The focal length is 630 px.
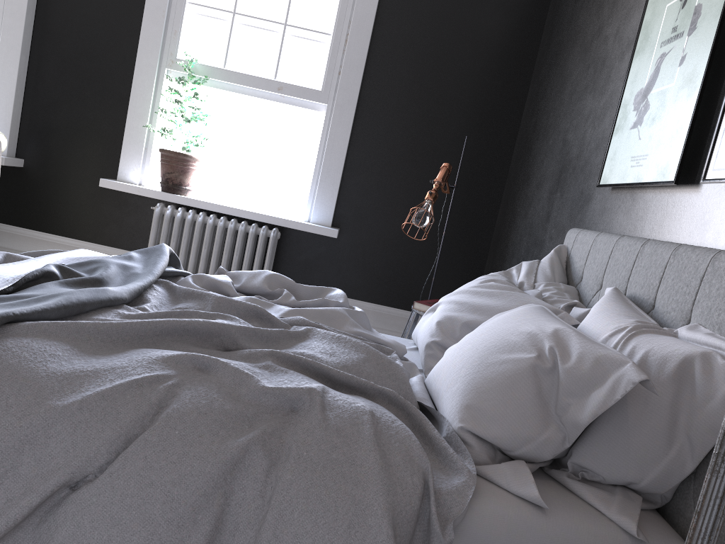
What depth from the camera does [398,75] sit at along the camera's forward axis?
5.29 m

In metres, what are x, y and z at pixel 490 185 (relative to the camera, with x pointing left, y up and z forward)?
(-1.10, 0.86, 5.42)

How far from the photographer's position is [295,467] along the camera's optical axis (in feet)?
4.74

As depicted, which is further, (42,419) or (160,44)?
(160,44)

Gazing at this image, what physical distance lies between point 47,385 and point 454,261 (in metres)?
4.33

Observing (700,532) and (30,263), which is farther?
(30,263)

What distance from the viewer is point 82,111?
17.5 ft

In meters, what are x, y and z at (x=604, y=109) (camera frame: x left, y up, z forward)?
(-1.31, 0.95, 3.40)

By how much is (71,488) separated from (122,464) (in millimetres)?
125

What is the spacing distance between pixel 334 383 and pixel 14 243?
4.71 meters

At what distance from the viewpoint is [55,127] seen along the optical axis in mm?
5355

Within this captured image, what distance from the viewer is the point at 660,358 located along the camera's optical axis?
1.66 m

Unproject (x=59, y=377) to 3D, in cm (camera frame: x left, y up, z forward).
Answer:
(73, -23, 152)

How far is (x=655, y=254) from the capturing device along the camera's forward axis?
2.16m

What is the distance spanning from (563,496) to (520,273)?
141cm

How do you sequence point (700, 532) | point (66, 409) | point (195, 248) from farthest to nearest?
point (195, 248)
point (66, 409)
point (700, 532)

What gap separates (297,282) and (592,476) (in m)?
4.05

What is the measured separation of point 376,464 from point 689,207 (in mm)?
1599

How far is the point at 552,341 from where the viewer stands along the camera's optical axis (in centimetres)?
171

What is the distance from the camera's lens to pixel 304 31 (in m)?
5.16

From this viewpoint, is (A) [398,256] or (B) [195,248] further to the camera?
(A) [398,256]

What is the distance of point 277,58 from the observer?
5189mm

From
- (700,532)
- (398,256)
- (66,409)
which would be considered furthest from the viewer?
(398,256)
